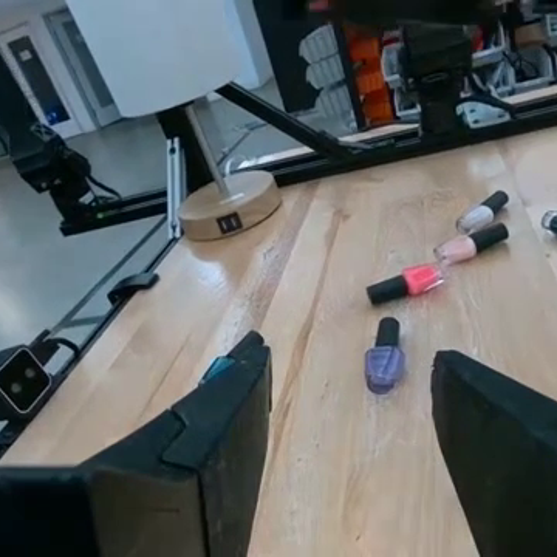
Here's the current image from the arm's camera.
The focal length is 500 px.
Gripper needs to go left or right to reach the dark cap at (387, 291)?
Right
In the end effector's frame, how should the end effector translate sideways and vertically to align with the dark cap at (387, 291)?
Right: 5.9 cm, then down: 9.2 cm
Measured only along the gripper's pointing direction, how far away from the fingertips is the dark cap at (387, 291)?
27.6 cm
